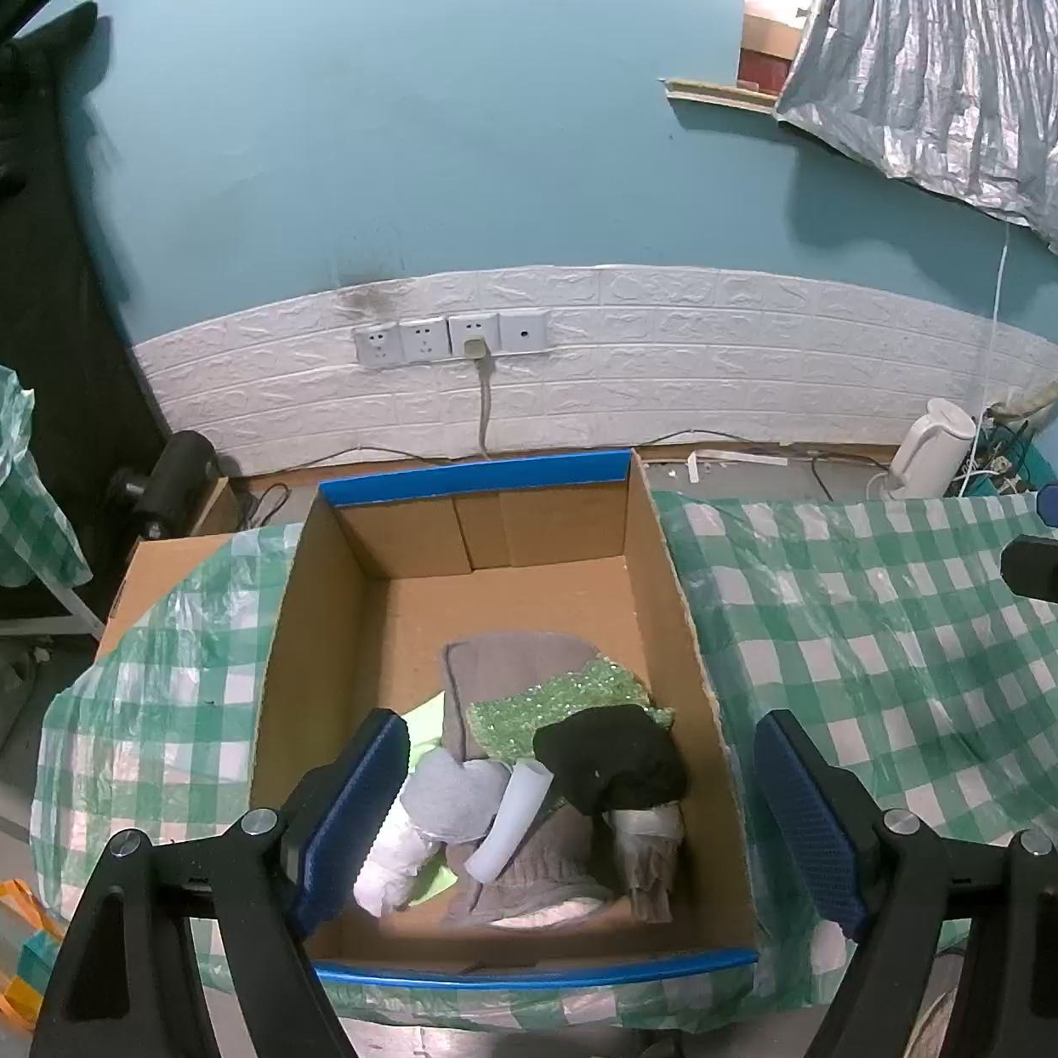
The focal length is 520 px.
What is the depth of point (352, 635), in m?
0.373
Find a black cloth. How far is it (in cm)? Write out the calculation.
Pixel: (612, 758)
Endpoints: (555, 778), (672, 741)
Apparent size = √((672 − 555)² + (778 − 741)²) = 123 px
Real size ≈ 6.0 cm
Distance = focal length × real size / apparent size = 520 × 6.0 / 123 = 25.4 cm
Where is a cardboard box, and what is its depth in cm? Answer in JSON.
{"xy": [409, 562], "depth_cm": 40.5}
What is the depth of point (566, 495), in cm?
36.7
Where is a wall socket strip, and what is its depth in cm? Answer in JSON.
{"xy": [508, 332], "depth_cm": 81.9}
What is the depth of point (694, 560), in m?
0.413
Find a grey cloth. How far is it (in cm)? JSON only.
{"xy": [452, 800], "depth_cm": 22.8}
